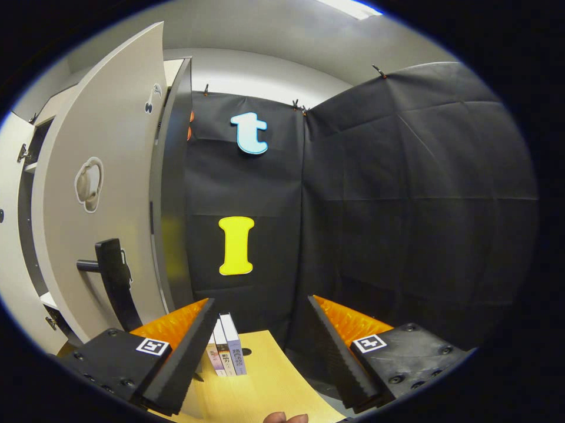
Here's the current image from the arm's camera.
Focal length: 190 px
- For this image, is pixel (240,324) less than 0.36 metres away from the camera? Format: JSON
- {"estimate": false}
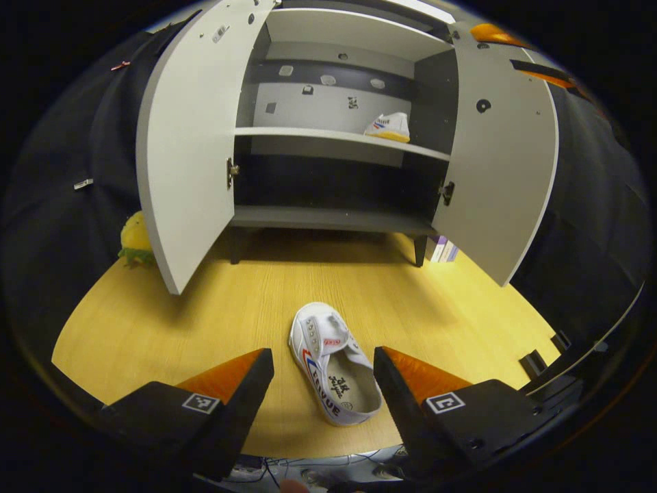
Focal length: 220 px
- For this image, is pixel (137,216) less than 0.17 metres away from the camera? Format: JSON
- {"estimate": false}
